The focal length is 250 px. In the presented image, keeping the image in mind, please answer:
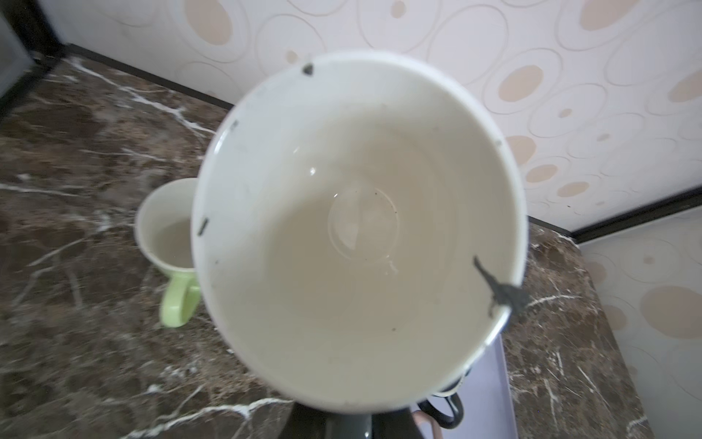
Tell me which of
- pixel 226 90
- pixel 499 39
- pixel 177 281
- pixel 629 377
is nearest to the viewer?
pixel 177 281

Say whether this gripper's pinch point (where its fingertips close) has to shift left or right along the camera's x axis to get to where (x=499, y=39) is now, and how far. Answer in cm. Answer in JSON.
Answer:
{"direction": "right", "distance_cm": 20.7}

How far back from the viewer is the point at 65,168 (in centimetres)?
27.8

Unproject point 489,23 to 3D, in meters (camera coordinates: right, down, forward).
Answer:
(0.183, -0.238, 0.318)

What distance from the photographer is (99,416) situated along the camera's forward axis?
8.50 inches

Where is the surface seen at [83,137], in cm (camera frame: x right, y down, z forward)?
(-32.1, -9.4, 29.7)

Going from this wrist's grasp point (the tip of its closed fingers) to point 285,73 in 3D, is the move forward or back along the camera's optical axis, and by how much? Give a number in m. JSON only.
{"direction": "back", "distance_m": 0.033}

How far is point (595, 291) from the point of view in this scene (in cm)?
61.4

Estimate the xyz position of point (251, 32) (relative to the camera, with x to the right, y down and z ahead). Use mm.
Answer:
(-133, -241, 337)

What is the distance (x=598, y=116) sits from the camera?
1.366 feet

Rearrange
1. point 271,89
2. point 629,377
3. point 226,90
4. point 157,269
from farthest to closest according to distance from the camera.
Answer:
point 629,377 → point 226,90 → point 157,269 → point 271,89

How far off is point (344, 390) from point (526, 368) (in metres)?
0.523

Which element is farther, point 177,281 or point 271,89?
point 177,281

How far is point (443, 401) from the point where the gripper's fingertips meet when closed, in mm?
339

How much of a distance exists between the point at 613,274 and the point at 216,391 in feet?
3.019

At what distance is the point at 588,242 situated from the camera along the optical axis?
2.283 ft

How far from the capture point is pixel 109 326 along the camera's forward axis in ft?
0.791

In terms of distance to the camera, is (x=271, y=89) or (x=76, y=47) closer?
(x=271, y=89)

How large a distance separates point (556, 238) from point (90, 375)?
34.96 inches

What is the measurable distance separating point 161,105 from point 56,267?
22.7cm

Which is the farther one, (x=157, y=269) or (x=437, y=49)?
(x=437, y=49)

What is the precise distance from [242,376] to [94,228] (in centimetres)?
22.0

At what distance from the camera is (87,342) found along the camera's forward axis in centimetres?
23.1

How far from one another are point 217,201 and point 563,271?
2.551ft

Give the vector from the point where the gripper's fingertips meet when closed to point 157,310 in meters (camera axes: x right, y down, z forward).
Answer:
(-0.202, 0.038, 0.166)

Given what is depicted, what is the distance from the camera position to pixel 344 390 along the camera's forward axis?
63 mm

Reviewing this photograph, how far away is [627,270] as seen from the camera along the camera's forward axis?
0.621 meters
